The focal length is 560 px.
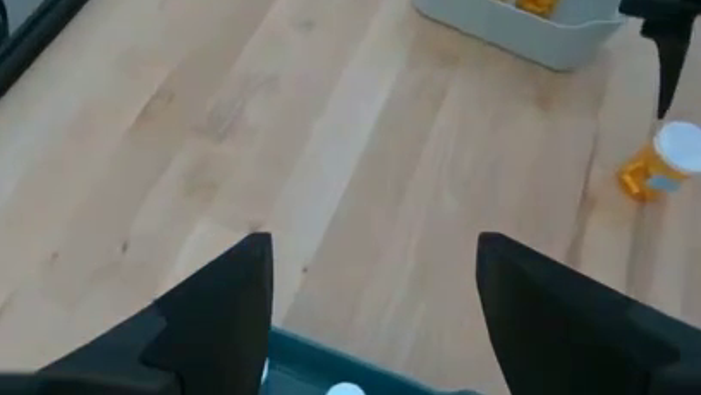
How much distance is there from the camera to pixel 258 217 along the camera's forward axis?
440 mm

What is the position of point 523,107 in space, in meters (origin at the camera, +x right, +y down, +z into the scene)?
(0.160, -0.084, 0.518)

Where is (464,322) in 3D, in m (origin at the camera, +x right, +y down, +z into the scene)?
(0.085, 0.093, 0.428)

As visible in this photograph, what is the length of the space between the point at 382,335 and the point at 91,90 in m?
0.319

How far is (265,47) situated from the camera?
510mm

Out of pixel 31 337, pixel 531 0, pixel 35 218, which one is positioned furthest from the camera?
pixel 531 0

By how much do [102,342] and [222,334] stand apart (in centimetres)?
1.5

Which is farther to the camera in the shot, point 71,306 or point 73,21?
point 73,21

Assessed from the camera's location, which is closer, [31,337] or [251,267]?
[251,267]

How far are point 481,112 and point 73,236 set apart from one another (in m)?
0.360

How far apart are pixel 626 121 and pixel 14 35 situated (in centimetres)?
55.8

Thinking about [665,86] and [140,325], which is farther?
[665,86]

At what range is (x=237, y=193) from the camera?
446mm

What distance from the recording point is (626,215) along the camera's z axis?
1.588 ft

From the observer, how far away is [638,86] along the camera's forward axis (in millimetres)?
546

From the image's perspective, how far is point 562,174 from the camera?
1.619ft

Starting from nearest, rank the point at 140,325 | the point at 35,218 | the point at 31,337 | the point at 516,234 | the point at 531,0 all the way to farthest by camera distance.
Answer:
the point at 140,325
the point at 31,337
the point at 35,218
the point at 516,234
the point at 531,0

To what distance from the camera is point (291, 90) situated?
1.621 feet

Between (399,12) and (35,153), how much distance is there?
0.357 metres

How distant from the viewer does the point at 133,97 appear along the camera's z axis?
18.53 inches

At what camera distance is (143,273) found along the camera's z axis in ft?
1.347

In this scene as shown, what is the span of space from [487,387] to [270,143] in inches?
9.94

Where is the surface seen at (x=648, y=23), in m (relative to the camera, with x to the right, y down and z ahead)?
(0.189, -0.111, 0.352)
